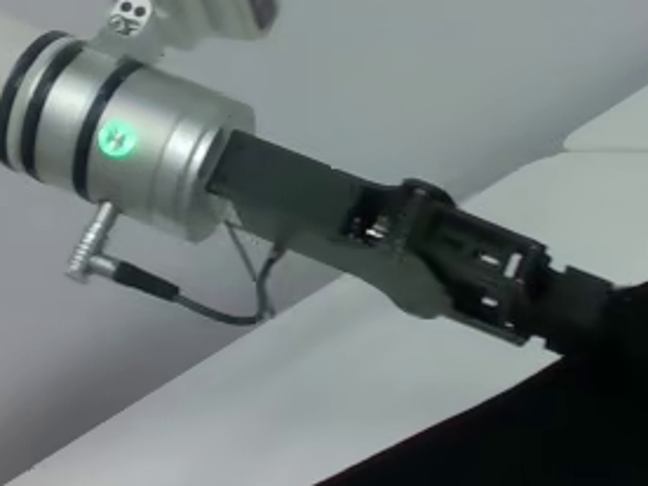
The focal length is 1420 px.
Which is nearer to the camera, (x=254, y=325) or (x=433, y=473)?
(x=433, y=473)

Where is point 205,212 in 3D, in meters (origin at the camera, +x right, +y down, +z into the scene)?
(-0.047, -0.012, 0.561)

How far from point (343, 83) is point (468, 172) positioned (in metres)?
0.113

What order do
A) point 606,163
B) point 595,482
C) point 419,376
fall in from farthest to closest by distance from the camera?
1. point 606,163
2. point 419,376
3. point 595,482

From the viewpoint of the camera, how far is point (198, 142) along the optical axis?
1.809 feet

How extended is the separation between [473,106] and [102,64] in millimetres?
468

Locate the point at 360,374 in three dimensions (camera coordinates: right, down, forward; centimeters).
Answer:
(1.8, 6.6, 72.6)

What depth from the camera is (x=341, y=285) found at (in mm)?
882

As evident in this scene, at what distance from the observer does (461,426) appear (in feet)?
1.861

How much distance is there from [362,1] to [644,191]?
275 millimetres

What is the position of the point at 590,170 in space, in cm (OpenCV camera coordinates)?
(15.9, -4.3, 84.8)

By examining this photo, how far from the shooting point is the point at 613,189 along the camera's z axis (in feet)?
2.620

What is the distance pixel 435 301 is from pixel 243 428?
0.210 m

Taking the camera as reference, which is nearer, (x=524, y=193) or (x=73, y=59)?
(x=73, y=59)

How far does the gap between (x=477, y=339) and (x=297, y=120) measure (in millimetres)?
303

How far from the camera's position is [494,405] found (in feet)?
1.867

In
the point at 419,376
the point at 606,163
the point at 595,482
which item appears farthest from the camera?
the point at 606,163

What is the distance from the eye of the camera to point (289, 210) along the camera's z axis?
0.545 meters

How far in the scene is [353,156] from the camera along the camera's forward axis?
97.0 centimetres

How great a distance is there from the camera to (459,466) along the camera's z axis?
0.544 m

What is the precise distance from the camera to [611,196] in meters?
0.789

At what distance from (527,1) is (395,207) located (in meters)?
0.499

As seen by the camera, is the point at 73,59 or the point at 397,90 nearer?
the point at 73,59
